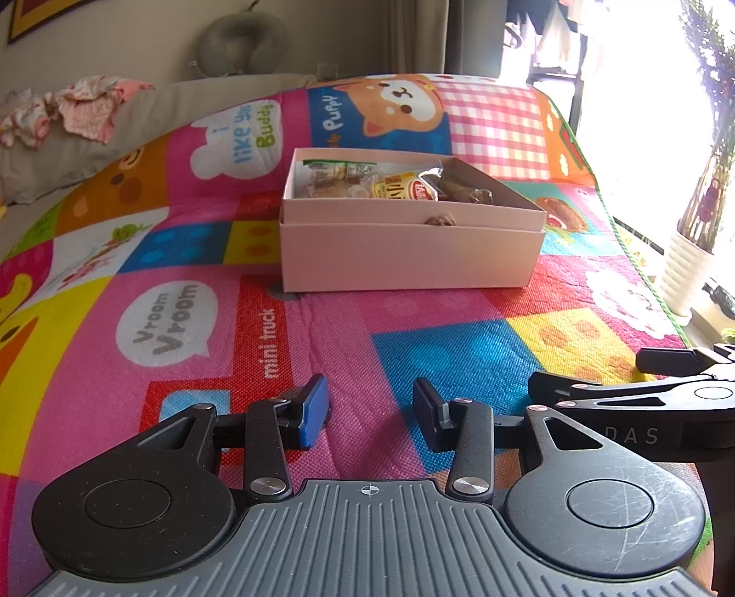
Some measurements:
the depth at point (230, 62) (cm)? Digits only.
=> 88.7
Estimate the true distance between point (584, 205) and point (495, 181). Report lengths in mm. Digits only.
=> 290
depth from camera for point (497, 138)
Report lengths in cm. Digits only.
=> 46.5
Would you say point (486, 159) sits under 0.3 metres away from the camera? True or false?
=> false
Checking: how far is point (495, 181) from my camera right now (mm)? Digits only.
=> 293
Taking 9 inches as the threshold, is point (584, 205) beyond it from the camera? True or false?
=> true
